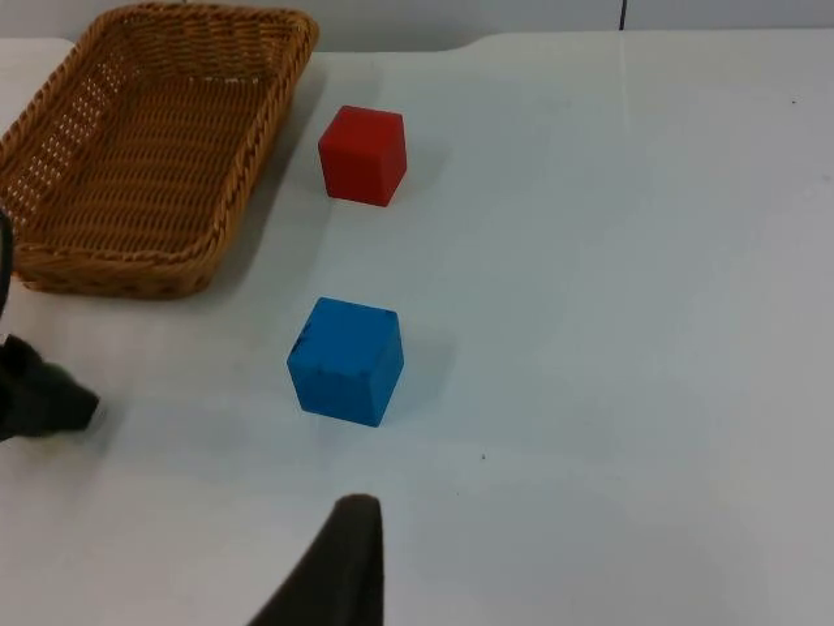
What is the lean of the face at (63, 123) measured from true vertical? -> 13°.
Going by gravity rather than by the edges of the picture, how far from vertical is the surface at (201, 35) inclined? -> 7°.
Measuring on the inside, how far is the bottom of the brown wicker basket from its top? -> 0.050 meters.
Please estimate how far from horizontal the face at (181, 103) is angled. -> 2°.
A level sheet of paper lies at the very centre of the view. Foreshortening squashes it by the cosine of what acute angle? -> 42°.
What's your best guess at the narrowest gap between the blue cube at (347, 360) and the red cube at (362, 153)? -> 0.137 meters.
